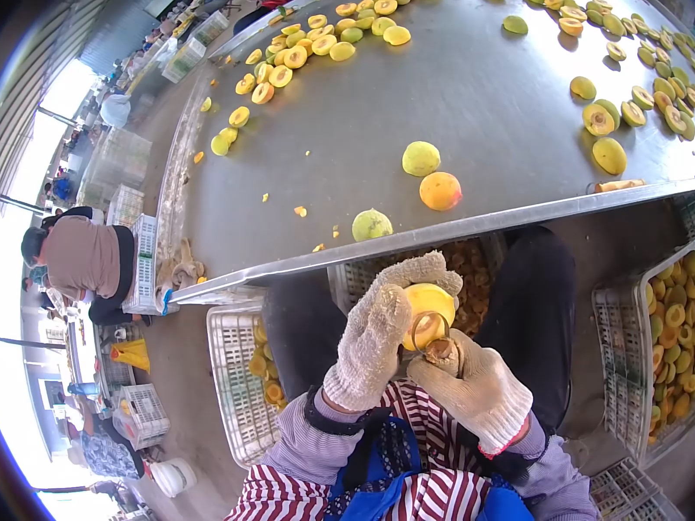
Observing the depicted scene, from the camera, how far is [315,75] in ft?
1.767

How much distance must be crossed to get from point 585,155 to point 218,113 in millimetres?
973

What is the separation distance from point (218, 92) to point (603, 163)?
1122 mm

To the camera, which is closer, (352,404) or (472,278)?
(352,404)

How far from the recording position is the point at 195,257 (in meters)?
0.606

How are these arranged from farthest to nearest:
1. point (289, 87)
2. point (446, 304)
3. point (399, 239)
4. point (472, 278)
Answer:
point (472, 278) > point (289, 87) > point (399, 239) > point (446, 304)

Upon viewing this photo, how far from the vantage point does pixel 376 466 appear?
25.0cm

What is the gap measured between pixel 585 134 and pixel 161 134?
2.862 meters

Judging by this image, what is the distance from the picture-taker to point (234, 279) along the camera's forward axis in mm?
440

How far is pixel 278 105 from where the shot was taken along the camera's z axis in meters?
0.572

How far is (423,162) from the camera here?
361mm

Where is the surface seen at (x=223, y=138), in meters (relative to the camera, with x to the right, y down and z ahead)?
(-0.328, -0.313, 0.588)

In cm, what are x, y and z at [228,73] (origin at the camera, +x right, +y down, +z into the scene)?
(-47.9, -71.5, 76.5)

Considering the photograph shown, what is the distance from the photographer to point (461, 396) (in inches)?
7.15

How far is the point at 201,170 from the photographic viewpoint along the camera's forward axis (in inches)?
26.38

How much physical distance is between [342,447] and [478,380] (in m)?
0.164

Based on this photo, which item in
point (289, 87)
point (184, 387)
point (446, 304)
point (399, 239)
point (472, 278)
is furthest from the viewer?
point (184, 387)

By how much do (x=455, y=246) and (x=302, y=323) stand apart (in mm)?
498

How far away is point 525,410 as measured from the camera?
6.54 inches

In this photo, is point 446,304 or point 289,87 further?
point 289,87

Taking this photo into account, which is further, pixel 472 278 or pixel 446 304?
pixel 472 278

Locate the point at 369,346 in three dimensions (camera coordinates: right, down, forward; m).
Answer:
(0.016, 0.064, 0.191)

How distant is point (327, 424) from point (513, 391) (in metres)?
0.181
